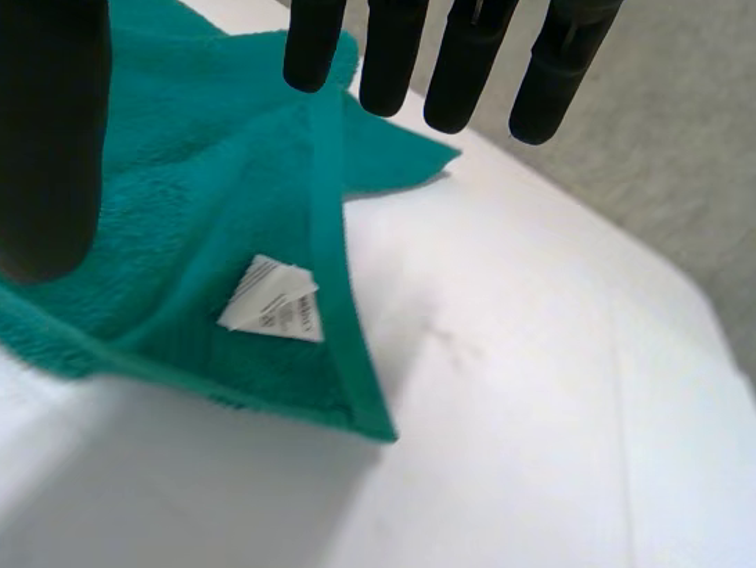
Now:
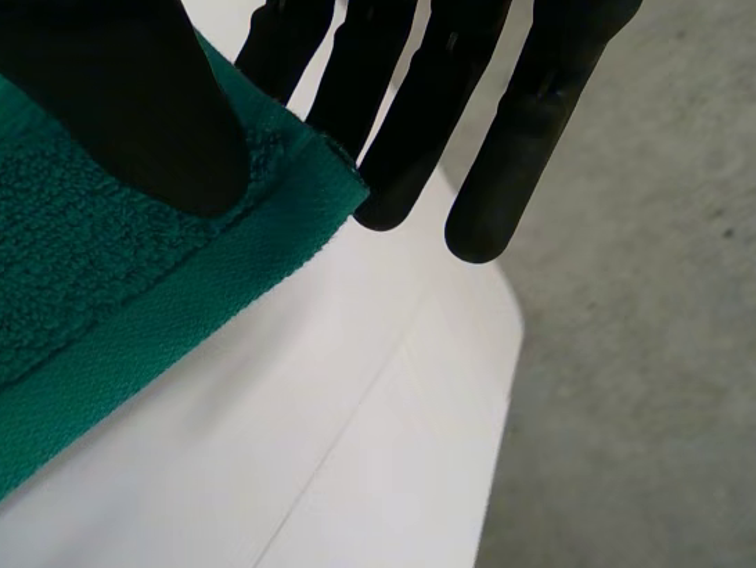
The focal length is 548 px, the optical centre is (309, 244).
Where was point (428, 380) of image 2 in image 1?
[661, 387]
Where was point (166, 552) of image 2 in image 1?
out of view
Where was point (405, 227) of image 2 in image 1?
[551, 246]
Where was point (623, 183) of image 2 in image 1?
[744, 112]
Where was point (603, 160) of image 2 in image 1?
[710, 100]
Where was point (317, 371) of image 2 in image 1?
[568, 420]
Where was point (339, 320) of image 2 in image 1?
[555, 360]
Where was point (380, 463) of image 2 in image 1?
[675, 493]
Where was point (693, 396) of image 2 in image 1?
out of view
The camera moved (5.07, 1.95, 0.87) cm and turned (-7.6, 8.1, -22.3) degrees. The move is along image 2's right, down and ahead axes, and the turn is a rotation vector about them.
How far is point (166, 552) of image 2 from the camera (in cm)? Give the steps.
Match in image 1: out of view, so can't triangulate
Depth by eye: about 18.9 cm
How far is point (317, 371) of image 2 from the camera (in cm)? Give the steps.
Match in image 1: (568, 420)
Lens distortion: small
Without the rotation = (568, 420) rotated by (7.6, -8.1, 22.3) degrees = (408, 401)
Parallax in x = 408 - 317 = 91 px
Pixels from centre = 408 - 309 = 99 px
Depth = (focal length * move right - pixels from centre * move ahead) / parallax = (548 * 5.07 - 99 * 0.87) / 91 = (2778.36 - 86.13) / 91 = 2692.23 / 91 = 29.6 cm
